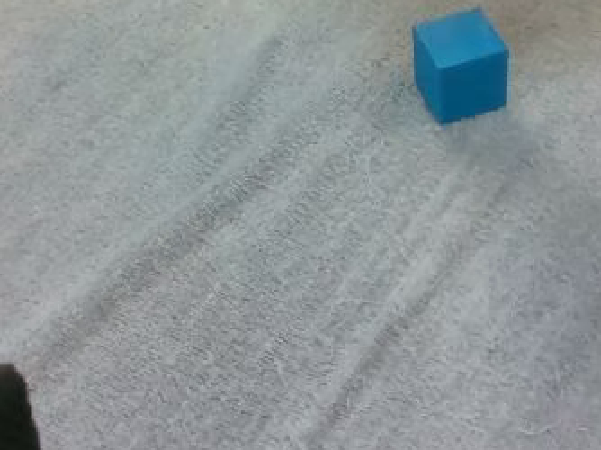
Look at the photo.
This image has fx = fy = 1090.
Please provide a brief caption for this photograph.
Small block on a wrinkled fabric surface

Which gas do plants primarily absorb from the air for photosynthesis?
Carbon dioxide

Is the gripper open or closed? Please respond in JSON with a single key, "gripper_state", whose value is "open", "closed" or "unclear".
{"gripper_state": "unclear"}

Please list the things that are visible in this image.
Blue cube, pale grey fabric, dark object at the lower-left edge

Please report the distance between the lens and the spot at (44, 227). Reply in plain English.
The depth is 0.566 meters.

